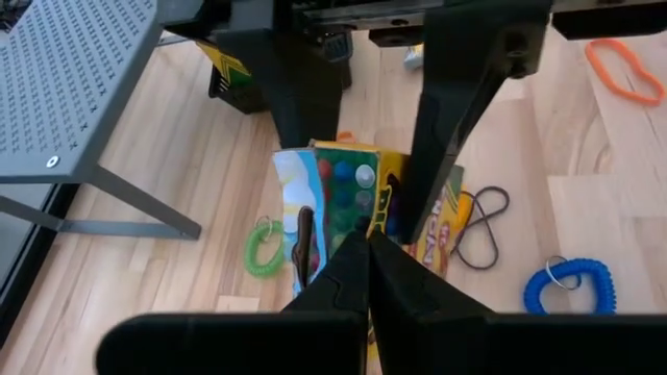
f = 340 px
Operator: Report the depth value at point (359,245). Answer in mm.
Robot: 93
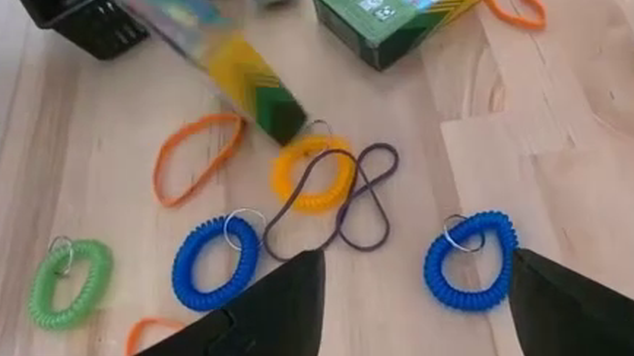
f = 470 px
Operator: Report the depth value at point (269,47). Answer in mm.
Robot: 348
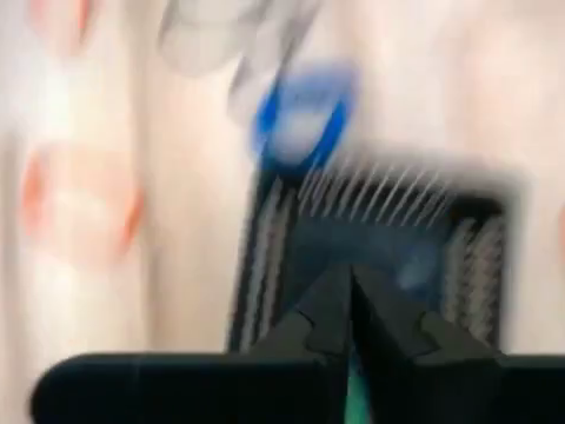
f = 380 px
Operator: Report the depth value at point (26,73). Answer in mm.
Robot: 234
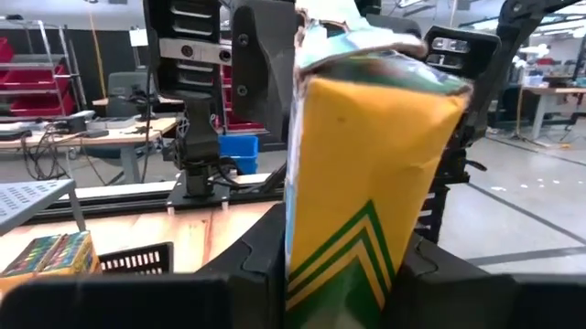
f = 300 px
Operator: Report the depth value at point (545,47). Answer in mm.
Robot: 4134
